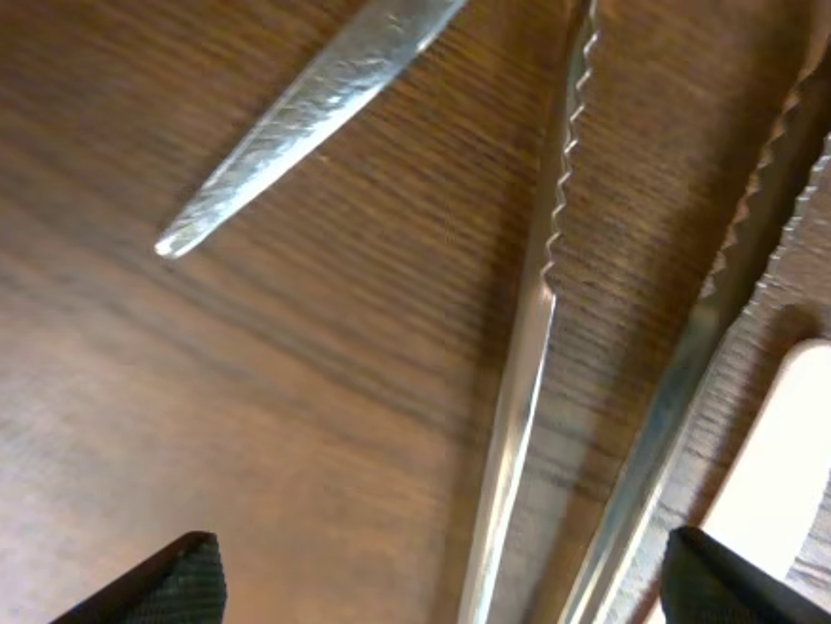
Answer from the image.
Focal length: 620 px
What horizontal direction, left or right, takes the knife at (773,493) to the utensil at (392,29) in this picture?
left
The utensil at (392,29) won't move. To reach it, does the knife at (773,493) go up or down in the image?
up
